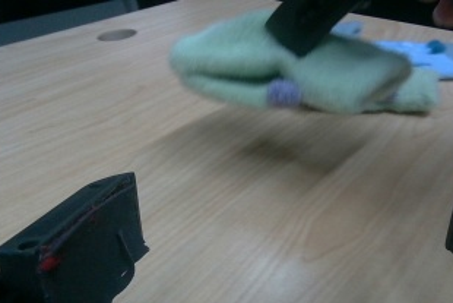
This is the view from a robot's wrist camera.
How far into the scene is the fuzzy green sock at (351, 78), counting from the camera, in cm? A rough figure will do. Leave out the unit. 14
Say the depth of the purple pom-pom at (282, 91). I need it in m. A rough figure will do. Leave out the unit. 0.15
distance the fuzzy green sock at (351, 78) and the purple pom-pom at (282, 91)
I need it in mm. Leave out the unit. 32
